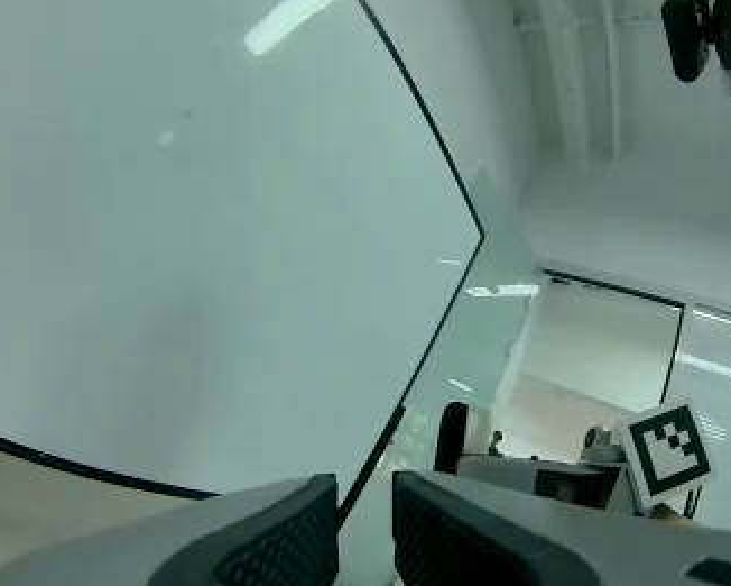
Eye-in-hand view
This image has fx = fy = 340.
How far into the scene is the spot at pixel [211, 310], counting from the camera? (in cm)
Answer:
~45.6 cm
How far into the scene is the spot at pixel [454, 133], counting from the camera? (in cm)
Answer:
~148.2 cm
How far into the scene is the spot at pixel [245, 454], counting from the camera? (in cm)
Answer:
~53.9 cm
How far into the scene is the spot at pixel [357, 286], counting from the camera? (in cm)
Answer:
~66.6 cm
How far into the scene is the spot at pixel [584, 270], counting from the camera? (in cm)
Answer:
~195.3 cm
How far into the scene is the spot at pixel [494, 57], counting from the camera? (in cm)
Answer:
~167.1 cm
